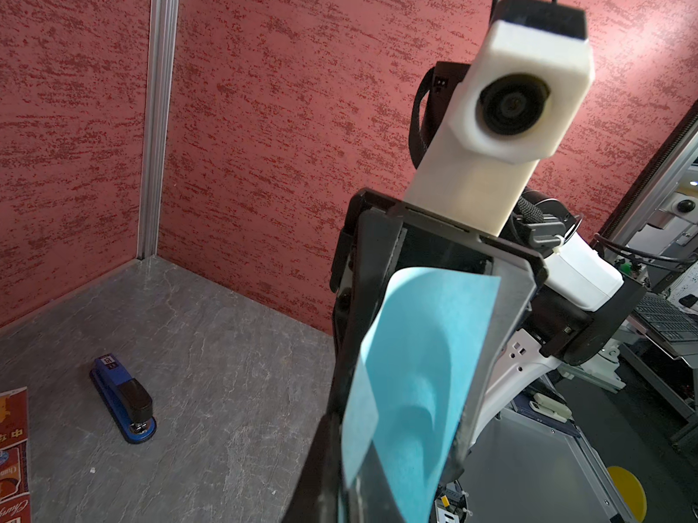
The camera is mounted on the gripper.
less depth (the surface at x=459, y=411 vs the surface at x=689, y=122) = surface at x=459, y=411
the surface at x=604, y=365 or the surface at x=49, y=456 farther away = surface at x=604, y=365
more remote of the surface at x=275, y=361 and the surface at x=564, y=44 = surface at x=275, y=361
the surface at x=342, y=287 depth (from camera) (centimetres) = 16.4
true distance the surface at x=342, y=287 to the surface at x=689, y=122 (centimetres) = 78.4
